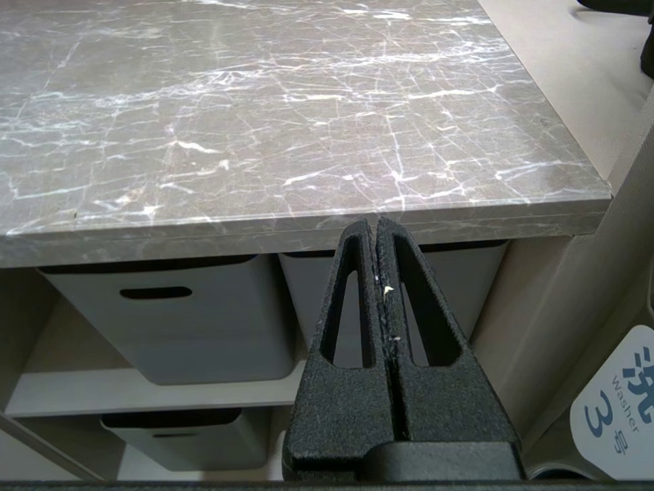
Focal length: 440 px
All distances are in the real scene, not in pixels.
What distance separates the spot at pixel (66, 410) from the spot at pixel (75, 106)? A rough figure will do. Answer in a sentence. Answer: The distance separating the spot at pixel (66, 410) and the spot at pixel (75, 106) is roughly 47 cm.
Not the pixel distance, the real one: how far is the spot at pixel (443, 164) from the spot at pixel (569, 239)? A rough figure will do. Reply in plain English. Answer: Straight-line distance, the spot at pixel (443, 164) to the spot at pixel (569, 239): 12 cm.
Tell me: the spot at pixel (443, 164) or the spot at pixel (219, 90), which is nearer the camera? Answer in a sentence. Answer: Comparing how far the spot at pixel (443, 164) and the spot at pixel (219, 90) are from the camera, the nearer is the spot at pixel (443, 164).
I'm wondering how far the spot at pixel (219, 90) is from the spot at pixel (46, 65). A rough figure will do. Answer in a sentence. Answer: The vector from the spot at pixel (46, 65) to the spot at pixel (219, 90) has a length of 23 cm.
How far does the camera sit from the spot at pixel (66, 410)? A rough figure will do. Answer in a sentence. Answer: The distance between the camera and the spot at pixel (66, 410) comes out to 67 cm.
